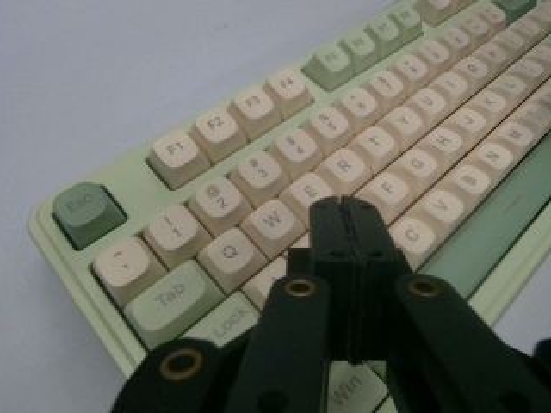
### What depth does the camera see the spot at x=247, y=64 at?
~9.2 inches

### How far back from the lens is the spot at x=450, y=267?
~5.0 inches

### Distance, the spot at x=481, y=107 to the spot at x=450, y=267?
~3.4 inches

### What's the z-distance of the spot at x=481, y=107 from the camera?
~6.6 inches

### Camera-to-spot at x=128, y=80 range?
~8.9 inches

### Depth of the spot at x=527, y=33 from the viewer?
~7.8 inches

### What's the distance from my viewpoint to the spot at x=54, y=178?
~7.4 inches

